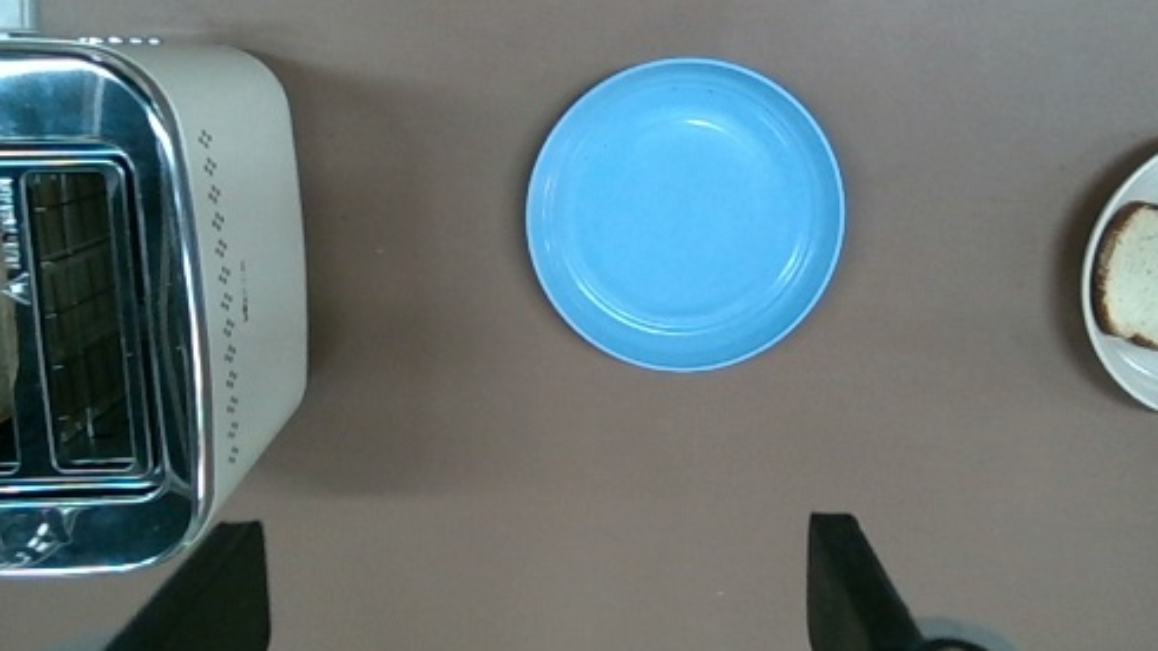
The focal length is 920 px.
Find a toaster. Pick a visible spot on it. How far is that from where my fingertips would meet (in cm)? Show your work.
Where the fingertips would meet: at (544, 537), depth ≈ 16.4 cm
Toaster: at (130, 159), depth ≈ 39.3 cm
Ahead = object depth − fingertip depth = 39.3 − 16.4 = 22.9 cm
Right of the fingertips ≈ -19.3 cm
Down from the fingertips ≈ -7.6 cm
Straight-line distance = √(ahead² + right² + down²) = √(22.9² + (-19.3)² + (-7.6)²) = 30.9 cm
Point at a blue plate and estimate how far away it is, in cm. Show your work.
Location: (685, 204)
Opposite edges: (543, 286), (826, 144)
Size in the image = √((826 − 543)² + (286 − 144)²) = 317 px
Physical size ≈ 19.7 cm
Depth = focal length × physical size / size in the image = 920 × 19.7 / 317 = 57.2 cm
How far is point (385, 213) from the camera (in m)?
0.584
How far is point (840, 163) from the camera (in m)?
0.590
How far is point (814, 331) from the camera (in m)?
0.607
